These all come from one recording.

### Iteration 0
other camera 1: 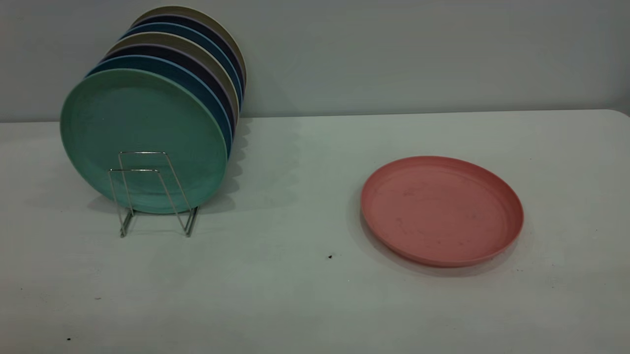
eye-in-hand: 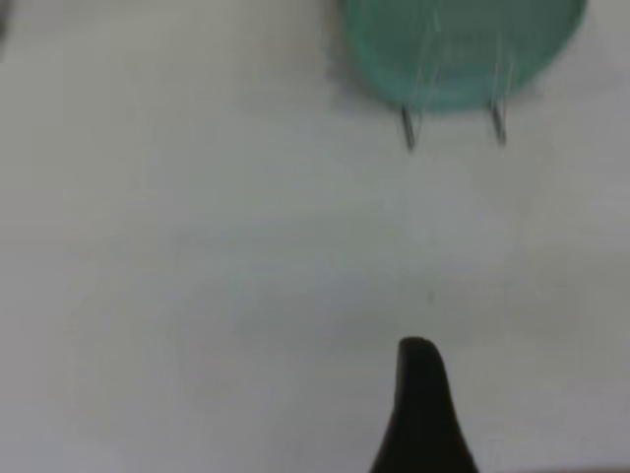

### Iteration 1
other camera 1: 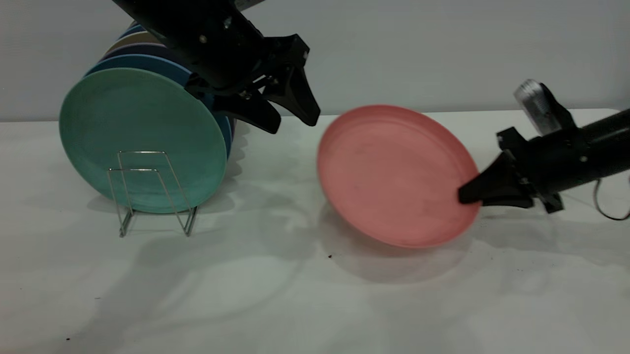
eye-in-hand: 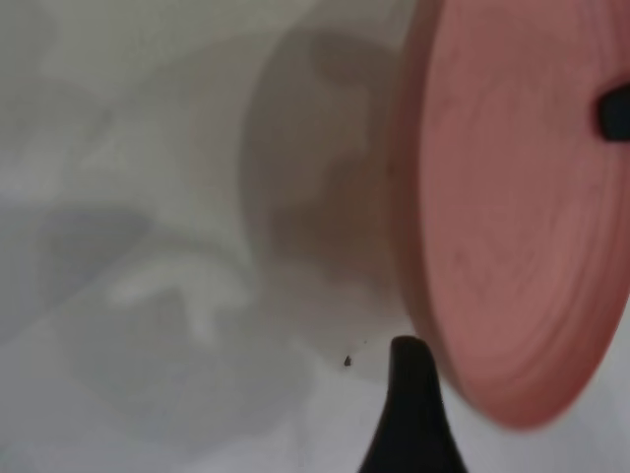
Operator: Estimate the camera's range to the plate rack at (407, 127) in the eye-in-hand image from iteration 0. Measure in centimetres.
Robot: 57.5 centimeters.
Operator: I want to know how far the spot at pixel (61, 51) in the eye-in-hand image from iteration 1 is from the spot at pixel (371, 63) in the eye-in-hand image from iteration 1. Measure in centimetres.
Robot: 14.6 centimeters.
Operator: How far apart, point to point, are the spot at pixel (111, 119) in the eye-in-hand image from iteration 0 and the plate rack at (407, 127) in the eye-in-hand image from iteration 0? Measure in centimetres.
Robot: 28.9 centimeters.
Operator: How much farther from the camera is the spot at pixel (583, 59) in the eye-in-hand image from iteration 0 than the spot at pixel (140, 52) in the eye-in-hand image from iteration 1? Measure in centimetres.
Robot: 34.4 centimeters.
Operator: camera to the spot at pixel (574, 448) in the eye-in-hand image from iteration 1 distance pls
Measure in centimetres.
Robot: 35.3 centimeters.
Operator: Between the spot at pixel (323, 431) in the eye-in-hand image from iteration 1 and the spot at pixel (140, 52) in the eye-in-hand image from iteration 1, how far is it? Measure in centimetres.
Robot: 19.0 centimeters.
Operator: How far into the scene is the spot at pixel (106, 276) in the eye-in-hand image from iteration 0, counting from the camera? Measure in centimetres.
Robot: 50.9 centimeters.
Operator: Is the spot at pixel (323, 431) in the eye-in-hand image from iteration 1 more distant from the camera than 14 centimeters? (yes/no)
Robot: Yes.
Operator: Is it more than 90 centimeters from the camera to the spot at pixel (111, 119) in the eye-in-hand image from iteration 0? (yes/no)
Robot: No.
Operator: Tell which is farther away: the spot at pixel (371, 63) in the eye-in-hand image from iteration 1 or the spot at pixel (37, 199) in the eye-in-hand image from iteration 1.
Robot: The spot at pixel (371, 63) in the eye-in-hand image from iteration 1.
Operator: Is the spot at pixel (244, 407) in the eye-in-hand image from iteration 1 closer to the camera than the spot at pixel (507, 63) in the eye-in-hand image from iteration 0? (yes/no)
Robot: Yes.
